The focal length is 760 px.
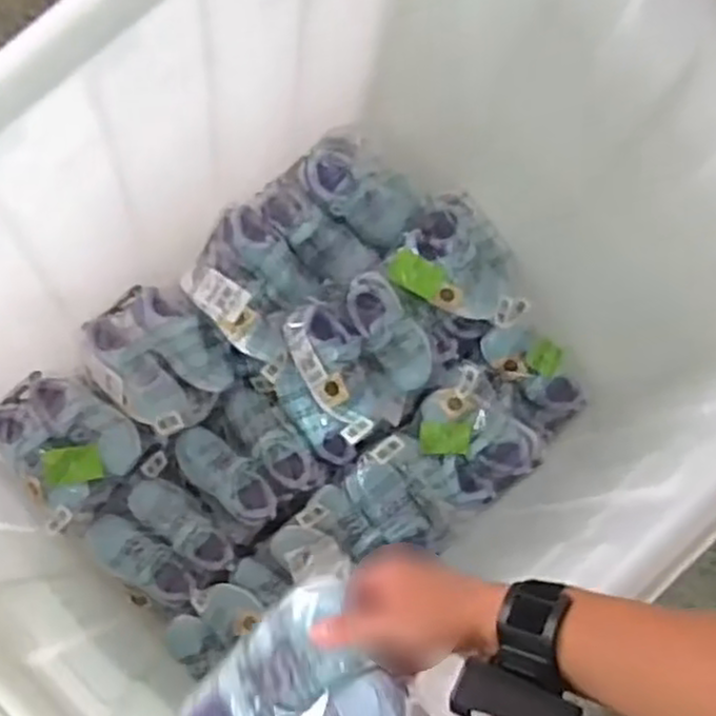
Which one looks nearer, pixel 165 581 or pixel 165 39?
pixel 165 39

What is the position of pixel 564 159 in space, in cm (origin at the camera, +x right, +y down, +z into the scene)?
(26.4, -24.5, 112.5)

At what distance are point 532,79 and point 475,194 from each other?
9.29 inches

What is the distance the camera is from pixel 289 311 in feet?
3.871

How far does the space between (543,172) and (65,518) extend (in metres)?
0.830

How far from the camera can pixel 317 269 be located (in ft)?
4.075

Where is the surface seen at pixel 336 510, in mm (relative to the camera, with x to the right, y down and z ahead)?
(-37, 238, 1138)

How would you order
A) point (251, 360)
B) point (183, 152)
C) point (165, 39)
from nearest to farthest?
point (165, 39) < point (183, 152) < point (251, 360)

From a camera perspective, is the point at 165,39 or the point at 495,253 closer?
the point at 165,39

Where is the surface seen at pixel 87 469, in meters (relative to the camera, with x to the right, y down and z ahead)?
(-0.397, 0.166, 1.064)

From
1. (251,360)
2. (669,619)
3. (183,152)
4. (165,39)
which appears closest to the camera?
(669,619)

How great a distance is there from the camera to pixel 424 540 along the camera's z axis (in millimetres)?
1154

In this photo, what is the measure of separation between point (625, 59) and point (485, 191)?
0.345m

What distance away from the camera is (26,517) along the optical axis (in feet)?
3.461

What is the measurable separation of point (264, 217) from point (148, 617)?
2.083 ft

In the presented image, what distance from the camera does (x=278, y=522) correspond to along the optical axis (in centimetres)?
115.0

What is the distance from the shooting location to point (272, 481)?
1148mm

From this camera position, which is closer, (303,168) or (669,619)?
(669,619)

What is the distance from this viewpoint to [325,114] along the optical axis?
1202mm

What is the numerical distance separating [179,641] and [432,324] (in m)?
0.639

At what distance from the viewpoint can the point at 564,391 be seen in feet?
4.136

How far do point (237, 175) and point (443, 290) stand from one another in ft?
1.139

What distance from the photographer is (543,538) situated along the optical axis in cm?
131.0
